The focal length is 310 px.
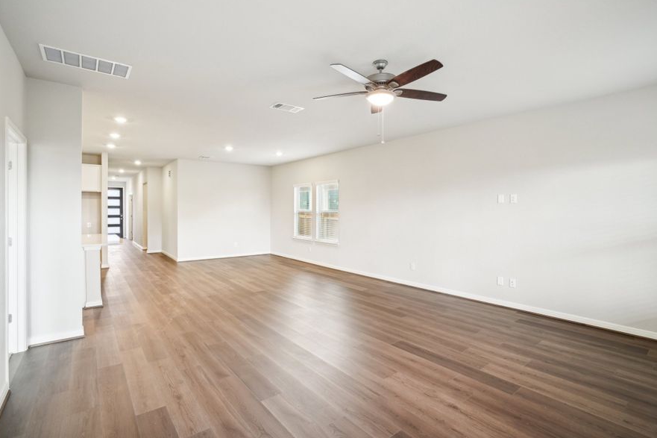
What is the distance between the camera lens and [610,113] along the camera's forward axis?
144 inches

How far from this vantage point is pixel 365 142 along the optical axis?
6290 mm

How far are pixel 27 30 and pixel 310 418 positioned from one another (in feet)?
11.5

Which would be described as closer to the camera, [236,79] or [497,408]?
[497,408]

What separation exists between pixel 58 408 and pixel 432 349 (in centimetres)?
307

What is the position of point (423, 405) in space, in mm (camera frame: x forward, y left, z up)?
(2220, -674, -1326)

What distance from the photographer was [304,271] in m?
7.03

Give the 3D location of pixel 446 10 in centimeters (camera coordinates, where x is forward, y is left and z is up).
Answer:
(215, -81, 143)

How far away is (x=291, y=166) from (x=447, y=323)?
619 centimetres

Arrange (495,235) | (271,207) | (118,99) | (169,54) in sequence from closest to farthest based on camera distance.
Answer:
(169,54) < (118,99) < (495,235) < (271,207)

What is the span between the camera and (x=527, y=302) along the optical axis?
4.31m

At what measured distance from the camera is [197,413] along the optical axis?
2141mm

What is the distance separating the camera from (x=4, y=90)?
2401 mm

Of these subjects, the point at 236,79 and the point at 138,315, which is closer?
the point at 236,79

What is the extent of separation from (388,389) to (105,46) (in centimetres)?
362

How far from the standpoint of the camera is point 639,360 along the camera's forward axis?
2.93 metres

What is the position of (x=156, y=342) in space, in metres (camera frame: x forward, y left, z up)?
(3.28, 1.80, -1.29)

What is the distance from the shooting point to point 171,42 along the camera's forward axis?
8.40ft

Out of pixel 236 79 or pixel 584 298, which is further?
pixel 584 298

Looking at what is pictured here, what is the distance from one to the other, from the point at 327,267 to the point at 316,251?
594mm

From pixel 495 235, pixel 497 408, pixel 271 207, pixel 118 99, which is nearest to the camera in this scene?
pixel 497 408

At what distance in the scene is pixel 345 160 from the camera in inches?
283

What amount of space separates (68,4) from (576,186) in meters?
5.25
